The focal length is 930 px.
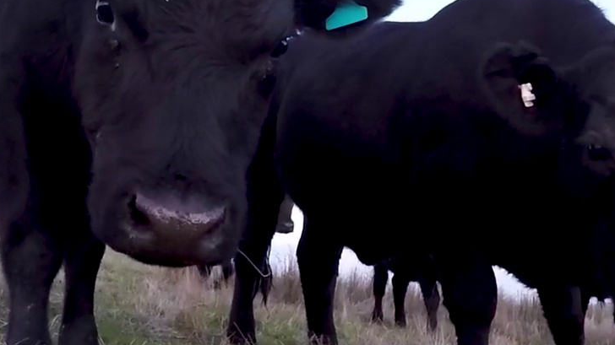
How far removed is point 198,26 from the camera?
133 inches

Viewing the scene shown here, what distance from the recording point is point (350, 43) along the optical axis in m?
7.28

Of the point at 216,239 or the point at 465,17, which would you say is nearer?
the point at 216,239

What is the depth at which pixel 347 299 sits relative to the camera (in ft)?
51.6

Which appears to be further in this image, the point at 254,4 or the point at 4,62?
the point at 4,62

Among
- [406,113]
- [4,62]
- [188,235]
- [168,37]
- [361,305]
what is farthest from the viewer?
[361,305]

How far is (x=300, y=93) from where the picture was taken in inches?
285

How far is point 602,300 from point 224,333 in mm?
3170

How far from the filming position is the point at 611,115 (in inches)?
171

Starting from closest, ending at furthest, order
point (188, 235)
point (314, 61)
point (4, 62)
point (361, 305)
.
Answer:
point (188, 235) → point (4, 62) → point (314, 61) → point (361, 305)

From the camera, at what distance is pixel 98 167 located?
3223mm

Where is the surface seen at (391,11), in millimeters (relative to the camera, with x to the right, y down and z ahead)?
(451, -867, 4950)

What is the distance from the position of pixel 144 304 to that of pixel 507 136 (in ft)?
13.8

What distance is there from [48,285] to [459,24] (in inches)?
120

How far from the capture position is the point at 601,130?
170 inches

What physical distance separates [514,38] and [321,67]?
2082mm

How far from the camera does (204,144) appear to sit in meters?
3.11

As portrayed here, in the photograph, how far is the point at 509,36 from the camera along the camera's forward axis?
5.50 meters

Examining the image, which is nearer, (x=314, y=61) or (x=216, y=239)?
(x=216, y=239)

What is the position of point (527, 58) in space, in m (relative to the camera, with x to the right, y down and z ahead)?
(1.14, -0.59, 4.74)

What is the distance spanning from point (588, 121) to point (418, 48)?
69.1 inches

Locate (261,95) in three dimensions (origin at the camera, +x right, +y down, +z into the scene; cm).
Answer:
(-18, -30, 362)

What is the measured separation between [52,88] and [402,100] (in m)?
2.42
